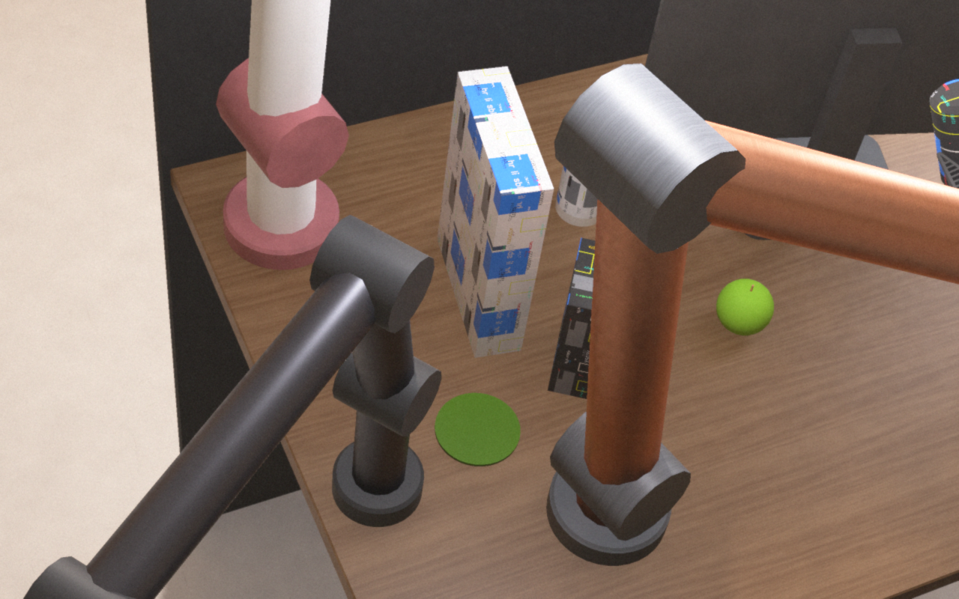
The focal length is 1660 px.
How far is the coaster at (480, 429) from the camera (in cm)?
183.4
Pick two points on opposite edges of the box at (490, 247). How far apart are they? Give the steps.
True size ≈ 32.5 cm
Edge pixels: (477, 357), (512, 79)
Size in the image = √((512 − 477)² + (357 − 79)²) = 280 px
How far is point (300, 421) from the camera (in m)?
1.835
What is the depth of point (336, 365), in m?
1.387
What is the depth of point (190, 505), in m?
1.296
